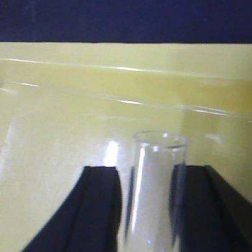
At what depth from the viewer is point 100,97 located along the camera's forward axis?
0.627ft

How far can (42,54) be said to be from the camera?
0.19 meters

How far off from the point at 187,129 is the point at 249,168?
3.4 centimetres

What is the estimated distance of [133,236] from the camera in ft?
0.42

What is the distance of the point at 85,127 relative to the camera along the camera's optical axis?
198 millimetres

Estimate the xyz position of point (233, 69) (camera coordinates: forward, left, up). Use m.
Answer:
(0.107, -0.038, 0.020)

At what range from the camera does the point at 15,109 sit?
0.849 feet

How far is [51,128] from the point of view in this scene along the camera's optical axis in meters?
0.22

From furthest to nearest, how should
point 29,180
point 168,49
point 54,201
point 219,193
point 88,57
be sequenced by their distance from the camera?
point 29,180
point 54,201
point 88,57
point 168,49
point 219,193

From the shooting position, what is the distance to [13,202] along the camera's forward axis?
0.797 feet

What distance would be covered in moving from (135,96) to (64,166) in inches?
2.95

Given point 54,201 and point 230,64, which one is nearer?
point 230,64

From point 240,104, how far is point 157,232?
0.06 meters

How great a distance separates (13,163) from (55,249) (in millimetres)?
190

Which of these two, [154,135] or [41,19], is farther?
[41,19]

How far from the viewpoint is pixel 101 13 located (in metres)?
0.21

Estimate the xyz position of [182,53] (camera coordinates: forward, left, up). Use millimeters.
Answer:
(121, -22, 29)

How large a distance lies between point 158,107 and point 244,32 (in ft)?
0.18

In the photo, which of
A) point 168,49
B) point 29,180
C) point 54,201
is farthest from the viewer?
point 29,180

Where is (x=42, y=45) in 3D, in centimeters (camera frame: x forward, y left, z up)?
(18.7, 5.0, 4.9)

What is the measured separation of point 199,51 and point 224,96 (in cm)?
2.0

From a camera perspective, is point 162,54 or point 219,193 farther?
point 162,54

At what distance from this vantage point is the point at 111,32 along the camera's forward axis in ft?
0.65
